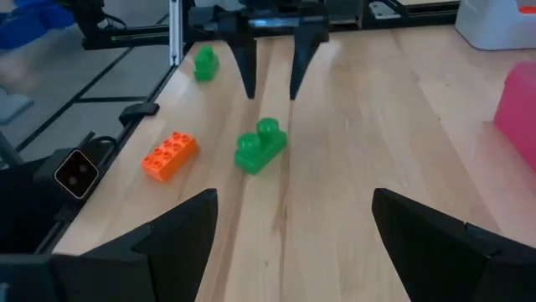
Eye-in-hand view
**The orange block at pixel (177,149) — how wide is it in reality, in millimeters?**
Approximately 34 mm

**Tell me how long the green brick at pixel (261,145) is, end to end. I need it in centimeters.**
Approximately 6.3 cm

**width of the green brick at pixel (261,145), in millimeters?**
Approximately 40 mm

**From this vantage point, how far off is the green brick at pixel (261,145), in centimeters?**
Approximately 29.8 cm

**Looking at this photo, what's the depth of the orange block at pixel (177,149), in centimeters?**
Approximately 32.0 cm

